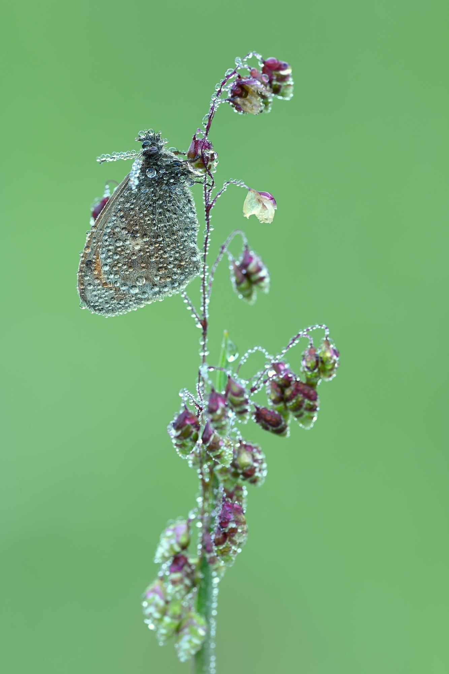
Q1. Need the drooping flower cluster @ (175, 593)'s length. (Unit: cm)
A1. 1.3 centimetres

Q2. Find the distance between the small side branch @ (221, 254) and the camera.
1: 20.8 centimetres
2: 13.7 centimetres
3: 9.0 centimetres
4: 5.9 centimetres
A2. 3

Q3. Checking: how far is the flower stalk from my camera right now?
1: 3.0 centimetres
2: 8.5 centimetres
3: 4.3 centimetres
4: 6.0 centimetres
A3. 2

